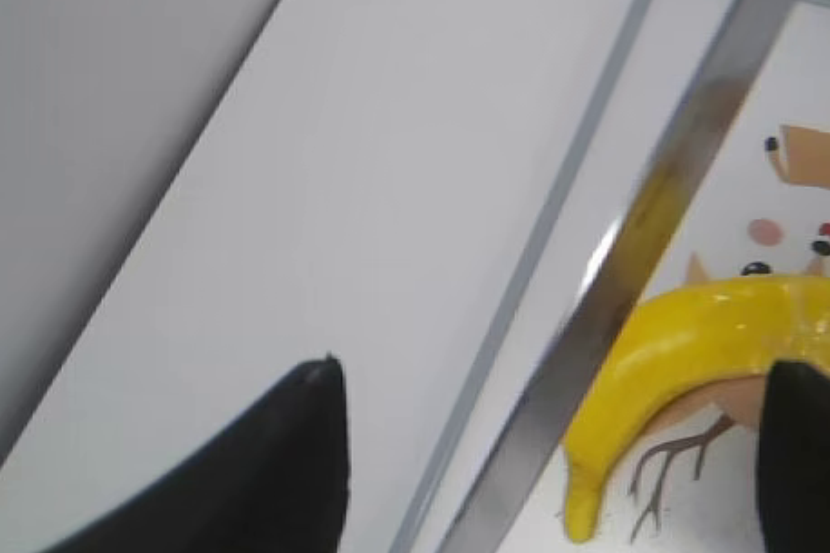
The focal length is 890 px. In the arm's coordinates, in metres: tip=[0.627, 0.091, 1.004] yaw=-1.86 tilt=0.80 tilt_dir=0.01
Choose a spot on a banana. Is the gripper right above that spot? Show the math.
Banana: at (829, 339)
Spot straight below the gripper: (719, 517)
Error right in the image ≈ 0.043 m
Error up in the image ≈ 0.053 m
Image right, in the arm's axes = (cos(yaw), sin(yaw)) = (cos(-1.86), sin(-1.86)) = (-0.285, -0.958)
Image up, in the arm's axes = (-sin(yaw), cos(yaw)) = (0.958, -0.285)
Move = error right · image right + error up · image up = 0.043 · (-0.285, -0.958) + 0.053 · (0.958, -0.285) = (0.039, -0.056) m
Goal = tip + move = (0.627, 0.091) + (0.039, -0.056) = (0.666, 0.035) m
Length of the move = √(0.039² + (-0.056)²) = 0.068 m
Lined up (within 0.02 m)? 0.068 ≥ 0.02, so no
